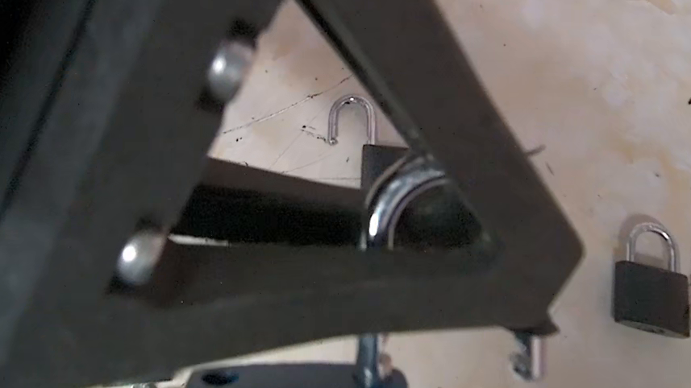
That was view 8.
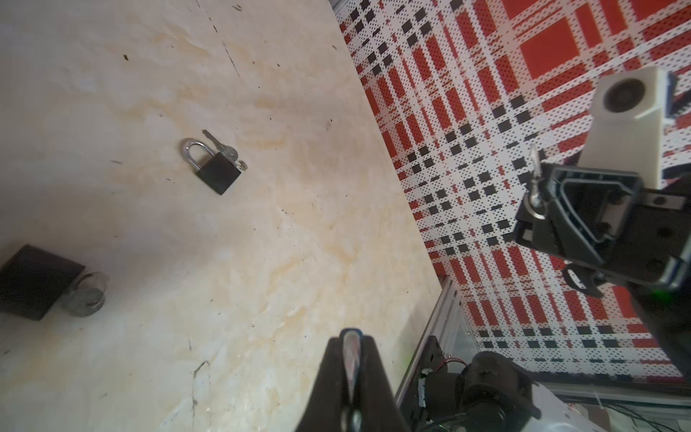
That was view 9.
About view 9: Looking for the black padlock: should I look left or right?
left

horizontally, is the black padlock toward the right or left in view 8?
right

